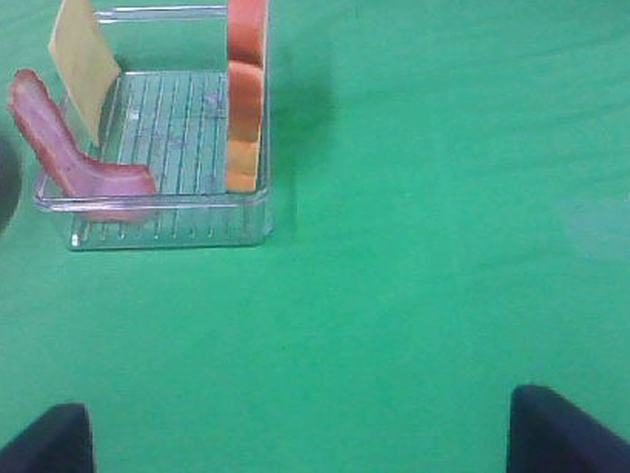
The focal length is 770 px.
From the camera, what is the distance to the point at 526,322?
1.405 ft

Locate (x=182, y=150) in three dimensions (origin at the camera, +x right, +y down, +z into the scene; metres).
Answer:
(-0.090, -0.059, 0.521)

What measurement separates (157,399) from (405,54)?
1.092 ft

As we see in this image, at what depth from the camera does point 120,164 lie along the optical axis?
1.683ft

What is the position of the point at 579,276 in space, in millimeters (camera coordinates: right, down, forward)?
(152, 23, 450)

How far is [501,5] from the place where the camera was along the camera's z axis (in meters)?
0.633

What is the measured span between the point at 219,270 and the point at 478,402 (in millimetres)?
164

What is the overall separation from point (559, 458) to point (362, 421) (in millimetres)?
294

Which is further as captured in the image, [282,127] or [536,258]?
[282,127]

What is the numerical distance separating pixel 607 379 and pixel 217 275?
0.719 feet

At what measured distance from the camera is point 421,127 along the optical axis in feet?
1.761

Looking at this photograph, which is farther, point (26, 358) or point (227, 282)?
point (227, 282)

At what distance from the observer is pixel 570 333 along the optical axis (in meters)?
0.424

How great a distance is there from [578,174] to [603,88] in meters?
0.096

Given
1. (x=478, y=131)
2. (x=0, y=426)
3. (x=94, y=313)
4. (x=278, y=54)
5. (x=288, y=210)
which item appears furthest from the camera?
(x=278, y=54)

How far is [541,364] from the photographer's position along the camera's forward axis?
410mm

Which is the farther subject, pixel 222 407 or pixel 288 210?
pixel 288 210

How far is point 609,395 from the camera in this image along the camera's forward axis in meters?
0.398

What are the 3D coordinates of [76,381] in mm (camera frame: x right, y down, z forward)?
(-126, 76, 402)

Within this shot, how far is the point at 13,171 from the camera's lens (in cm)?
50.7

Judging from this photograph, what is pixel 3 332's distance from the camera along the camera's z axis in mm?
423

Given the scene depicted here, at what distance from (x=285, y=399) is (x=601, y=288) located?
192 mm

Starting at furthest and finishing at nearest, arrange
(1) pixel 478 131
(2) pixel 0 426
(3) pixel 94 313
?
1. (1) pixel 478 131
2. (3) pixel 94 313
3. (2) pixel 0 426
